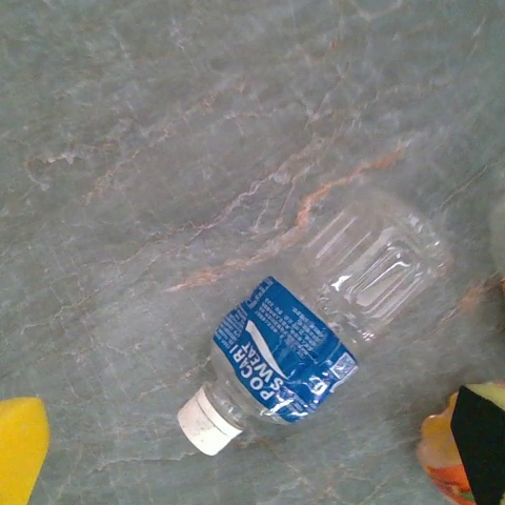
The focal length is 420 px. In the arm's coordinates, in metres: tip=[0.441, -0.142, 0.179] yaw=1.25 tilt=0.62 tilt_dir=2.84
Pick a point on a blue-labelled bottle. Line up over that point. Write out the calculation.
Blue-labelled bottle: pixel (301, 347)
Where the gripper would land: (255, 365)
Error right in the picture ≈ 0.022 m
Error up in the picture ≈ 0.007 m
Picture right, in the arm's axes = (cos(yaw), sin(yaw)) = (cos(1.25), sin(1.25)) = (0.315, 0.949)
Picture up, in the arm's axes = (-sin(yaw), cos(yaw)) = (-0.949, 0.315)
Move = error right · picture right + error up · picture up = 0.022 · (0.315, 0.949) + 0.007 · (-0.949, 0.315) = (0.000, 0.023) m
New position = tip + move = (0.441, -0.142) + (0.000, 0.023) = (0.441, -0.119) m
Length of the move = √(0.000² + 0.023²) = 0.023 m
Already lined up (within 0.02 m)? 0.023 ≥ 0.02, so no
